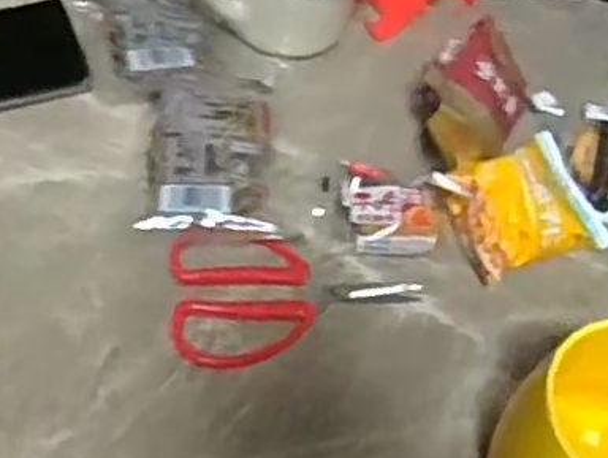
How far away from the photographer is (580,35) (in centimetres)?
60.9

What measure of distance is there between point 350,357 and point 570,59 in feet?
0.862

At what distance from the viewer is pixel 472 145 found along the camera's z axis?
503mm

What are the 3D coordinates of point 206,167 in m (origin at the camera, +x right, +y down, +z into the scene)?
(-0.050, -0.032, 0.475)

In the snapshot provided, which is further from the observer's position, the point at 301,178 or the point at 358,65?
the point at 358,65

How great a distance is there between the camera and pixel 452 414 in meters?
0.434

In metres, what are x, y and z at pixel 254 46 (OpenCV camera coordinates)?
(-0.029, -0.106, 0.544)

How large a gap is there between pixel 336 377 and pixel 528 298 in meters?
0.112

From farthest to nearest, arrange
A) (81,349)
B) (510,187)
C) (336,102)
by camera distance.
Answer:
(336,102) > (510,187) > (81,349)

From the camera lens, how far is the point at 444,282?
1.570 ft

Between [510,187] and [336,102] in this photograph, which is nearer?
[510,187]

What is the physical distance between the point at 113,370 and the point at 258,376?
68 millimetres

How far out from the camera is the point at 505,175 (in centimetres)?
47.3

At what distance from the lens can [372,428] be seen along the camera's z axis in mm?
426

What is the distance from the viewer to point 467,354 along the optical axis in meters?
0.456

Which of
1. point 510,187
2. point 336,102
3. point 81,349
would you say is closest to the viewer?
point 81,349

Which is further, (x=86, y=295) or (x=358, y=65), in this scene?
(x=358, y=65)

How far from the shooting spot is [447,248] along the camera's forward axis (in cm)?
48.5

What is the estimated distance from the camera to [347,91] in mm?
554

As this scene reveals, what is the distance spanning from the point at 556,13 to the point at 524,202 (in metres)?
0.199

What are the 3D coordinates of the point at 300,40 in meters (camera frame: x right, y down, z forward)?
(-0.003, -0.111, 0.550)

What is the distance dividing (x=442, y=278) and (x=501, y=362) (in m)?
0.052

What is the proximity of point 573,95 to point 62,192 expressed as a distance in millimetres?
305
